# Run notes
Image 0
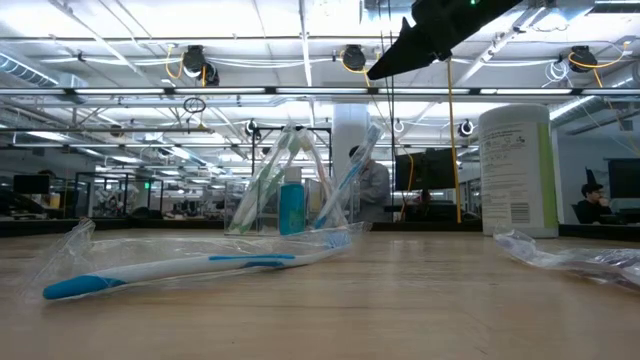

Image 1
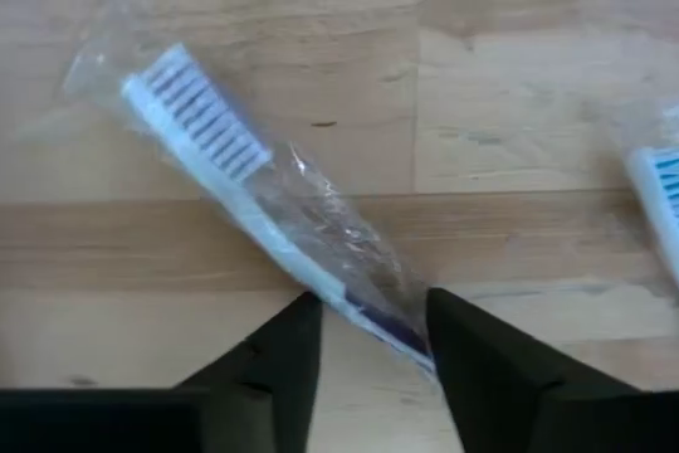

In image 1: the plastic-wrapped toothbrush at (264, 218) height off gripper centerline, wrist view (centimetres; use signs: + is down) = -2.6
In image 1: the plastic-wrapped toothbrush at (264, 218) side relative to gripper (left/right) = left
